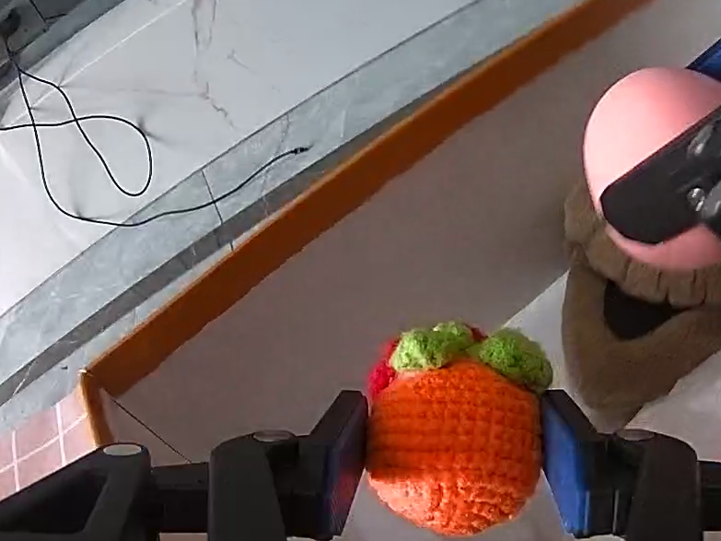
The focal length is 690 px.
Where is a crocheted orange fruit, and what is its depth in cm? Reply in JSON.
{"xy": [454, 450], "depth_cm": 12.8}
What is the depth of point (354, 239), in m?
0.225
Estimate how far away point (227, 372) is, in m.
0.216
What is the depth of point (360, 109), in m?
1.217
